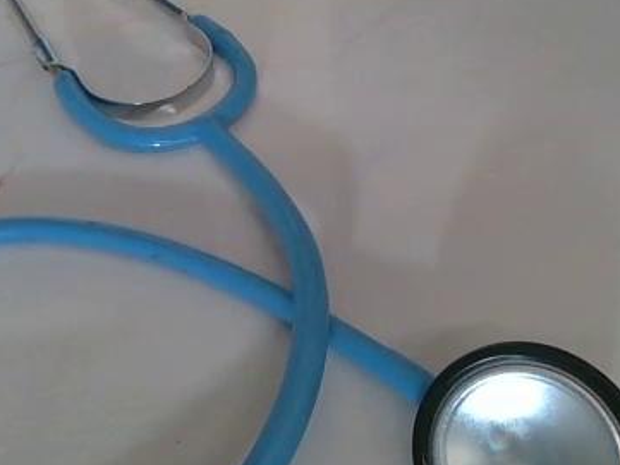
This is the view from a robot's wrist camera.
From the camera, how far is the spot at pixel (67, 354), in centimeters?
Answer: 17.5 cm.
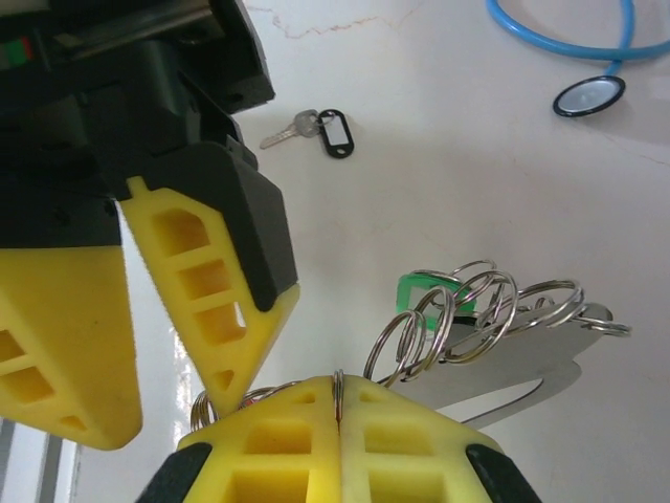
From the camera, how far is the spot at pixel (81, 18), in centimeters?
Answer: 8.3 cm.
